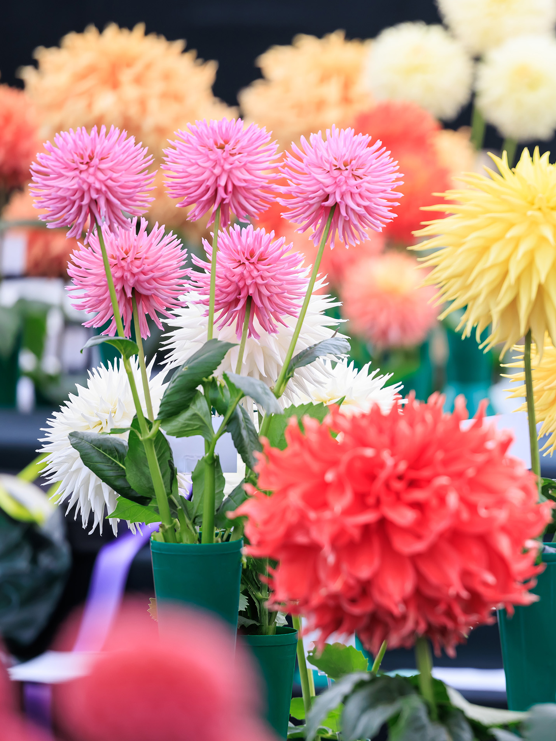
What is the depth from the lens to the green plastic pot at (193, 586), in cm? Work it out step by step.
Edge pixels: (235, 540), (235, 633)
True span parallel to the image plane: about 8.6 cm
Span in the image = 633 - 540 = 93 px
Focal length: about 4420 px
Distance = focal length * true span / span in the image = 4420 * 8.6 / 93 = 408.7 cm
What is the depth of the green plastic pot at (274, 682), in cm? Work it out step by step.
Edge pixels: (260, 634), (284, 739)
True span parallel to the image plane: about 10.1 cm
Span in the image = sqrt((284 - 260)^2 + (739 - 634)^2) = 108 px
Distance = focal length * true span / span in the image = 4420 * 10.1 / 108 = 413.4 cm
